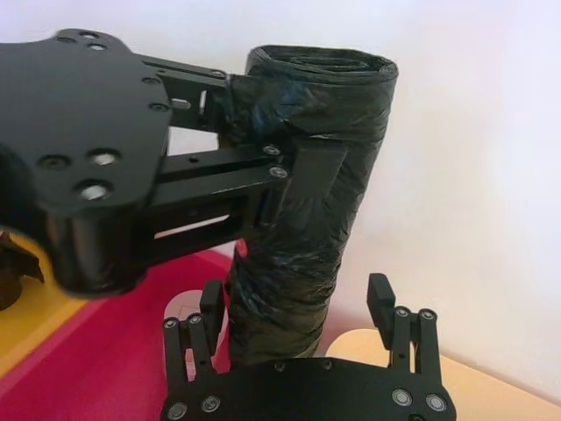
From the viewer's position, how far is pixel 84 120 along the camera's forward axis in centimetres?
9.1

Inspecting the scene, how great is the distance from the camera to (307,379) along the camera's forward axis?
3.64 inches

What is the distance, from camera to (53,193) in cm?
7.4

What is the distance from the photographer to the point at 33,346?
235mm

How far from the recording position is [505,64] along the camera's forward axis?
0.654ft

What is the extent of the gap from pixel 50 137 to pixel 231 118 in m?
0.051

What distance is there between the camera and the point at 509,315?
0.913ft

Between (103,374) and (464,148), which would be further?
(103,374)

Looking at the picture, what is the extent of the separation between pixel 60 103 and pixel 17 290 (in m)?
0.317

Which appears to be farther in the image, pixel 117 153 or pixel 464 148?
pixel 464 148

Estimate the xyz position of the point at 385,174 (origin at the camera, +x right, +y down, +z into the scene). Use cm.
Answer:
(7.8, -2.7, 26.1)

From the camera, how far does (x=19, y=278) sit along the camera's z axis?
328mm

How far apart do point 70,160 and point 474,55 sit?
0.722 ft

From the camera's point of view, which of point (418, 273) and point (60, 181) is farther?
point (418, 273)

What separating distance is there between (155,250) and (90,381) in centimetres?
27.1

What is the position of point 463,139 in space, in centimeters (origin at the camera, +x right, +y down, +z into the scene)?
(12.1, -4.7, 22.9)

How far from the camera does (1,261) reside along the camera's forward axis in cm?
29.4

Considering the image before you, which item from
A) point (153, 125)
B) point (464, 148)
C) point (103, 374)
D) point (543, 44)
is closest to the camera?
point (153, 125)

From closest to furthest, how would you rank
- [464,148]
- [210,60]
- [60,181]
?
[60,181] → [464,148] → [210,60]

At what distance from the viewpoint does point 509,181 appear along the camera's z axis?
0.756 ft

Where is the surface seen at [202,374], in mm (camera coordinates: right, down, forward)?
(-24, 51, 105)

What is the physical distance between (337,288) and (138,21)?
11.23 inches

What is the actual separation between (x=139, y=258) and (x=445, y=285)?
26.8 centimetres
